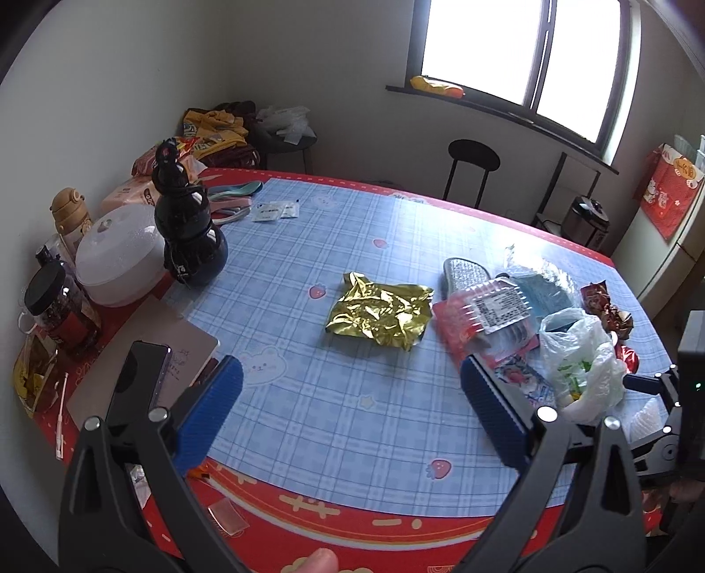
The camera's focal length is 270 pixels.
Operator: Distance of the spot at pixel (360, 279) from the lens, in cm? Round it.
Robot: 42 centimetres, roughly.
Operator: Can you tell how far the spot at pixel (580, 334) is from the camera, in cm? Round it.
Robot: Looks like 30 centimetres.
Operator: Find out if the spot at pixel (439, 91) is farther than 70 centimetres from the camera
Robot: yes
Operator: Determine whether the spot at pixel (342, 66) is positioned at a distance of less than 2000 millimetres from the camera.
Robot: yes
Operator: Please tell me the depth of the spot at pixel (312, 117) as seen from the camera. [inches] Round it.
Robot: Estimated at 45 inches.
